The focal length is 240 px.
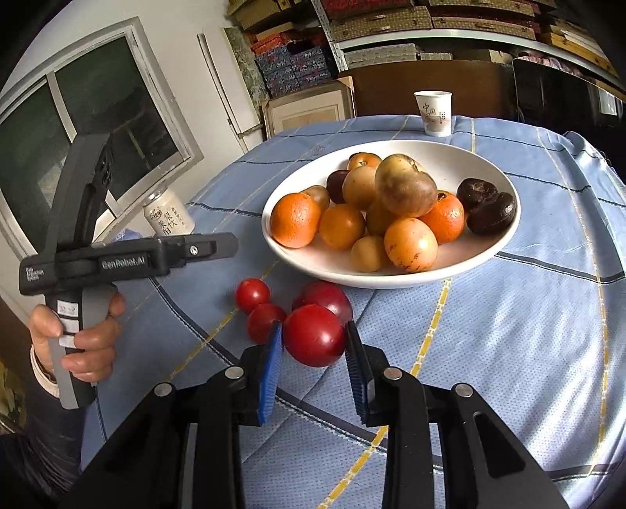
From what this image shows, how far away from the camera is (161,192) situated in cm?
31.2

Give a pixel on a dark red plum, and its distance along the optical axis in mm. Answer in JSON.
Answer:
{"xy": [327, 296], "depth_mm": 149}

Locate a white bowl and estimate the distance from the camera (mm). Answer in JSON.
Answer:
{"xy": [505, 239], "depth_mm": 125}

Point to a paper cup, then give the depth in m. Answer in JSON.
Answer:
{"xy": [434, 112], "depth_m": 0.326}

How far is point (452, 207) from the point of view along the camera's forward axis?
154 mm

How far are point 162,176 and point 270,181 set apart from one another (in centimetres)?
114.5

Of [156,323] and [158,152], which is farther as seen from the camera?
[158,152]

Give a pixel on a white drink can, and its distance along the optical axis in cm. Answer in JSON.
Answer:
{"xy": [168, 215], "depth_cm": 32.0}

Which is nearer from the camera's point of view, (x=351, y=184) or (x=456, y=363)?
(x=456, y=363)

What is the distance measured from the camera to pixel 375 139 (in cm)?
41.4

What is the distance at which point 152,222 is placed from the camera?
0.32 m

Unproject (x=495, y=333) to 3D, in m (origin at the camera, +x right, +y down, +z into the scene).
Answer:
(0.120, 0.044, 0.123)

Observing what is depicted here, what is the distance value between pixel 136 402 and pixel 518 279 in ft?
1.18

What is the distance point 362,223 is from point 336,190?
63 millimetres

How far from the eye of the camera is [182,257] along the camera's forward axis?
0.468ft

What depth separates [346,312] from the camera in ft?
0.49

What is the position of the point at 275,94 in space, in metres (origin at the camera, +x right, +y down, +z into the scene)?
(-0.282, -1.221, 1.379)

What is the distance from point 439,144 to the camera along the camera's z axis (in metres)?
0.26

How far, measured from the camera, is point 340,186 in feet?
0.75

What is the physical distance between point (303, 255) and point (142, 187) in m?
1.34

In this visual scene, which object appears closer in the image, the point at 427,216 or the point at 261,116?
the point at 427,216
